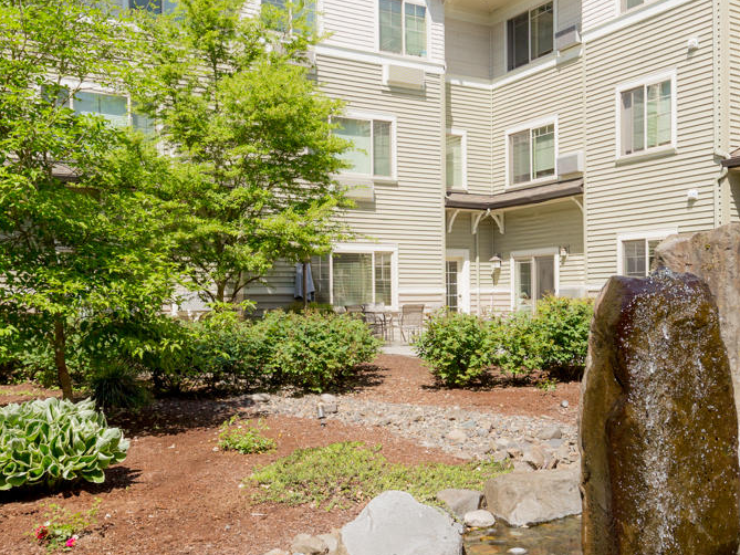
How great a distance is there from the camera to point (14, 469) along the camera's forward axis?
17.4ft

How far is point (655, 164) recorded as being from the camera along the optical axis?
1833cm

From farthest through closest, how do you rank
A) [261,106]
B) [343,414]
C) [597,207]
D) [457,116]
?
[457,116]
[597,207]
[261,106]
[343,414]

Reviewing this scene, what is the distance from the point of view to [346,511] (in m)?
5.50

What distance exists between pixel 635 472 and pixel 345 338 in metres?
7.08

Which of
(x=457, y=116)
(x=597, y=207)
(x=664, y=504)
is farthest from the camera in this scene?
(x=457, y=116)

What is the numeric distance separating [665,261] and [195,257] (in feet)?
37.3

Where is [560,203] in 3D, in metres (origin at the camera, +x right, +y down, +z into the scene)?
(5.37, -2.06, 21.55)

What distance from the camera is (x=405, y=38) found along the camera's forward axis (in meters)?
21.8

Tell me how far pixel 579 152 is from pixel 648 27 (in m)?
3.64

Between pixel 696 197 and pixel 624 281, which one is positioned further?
pixel 696 197

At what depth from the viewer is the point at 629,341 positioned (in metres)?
4.16

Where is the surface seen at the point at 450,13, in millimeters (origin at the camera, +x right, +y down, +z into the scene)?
(2509, -8128, 23767)

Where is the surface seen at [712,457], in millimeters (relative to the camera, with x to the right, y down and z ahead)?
(1890, 990, 4174)

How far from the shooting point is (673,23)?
17969mm

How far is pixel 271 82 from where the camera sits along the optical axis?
15.1 m

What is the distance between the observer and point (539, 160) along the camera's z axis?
2266 centimetres

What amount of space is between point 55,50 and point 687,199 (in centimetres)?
1440

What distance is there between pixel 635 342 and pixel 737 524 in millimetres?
1209

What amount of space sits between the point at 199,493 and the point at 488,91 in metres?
20.7

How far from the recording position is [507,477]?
5933 mm

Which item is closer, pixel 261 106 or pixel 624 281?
pixel 624 281

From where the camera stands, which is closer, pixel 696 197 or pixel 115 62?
pixel 115 62
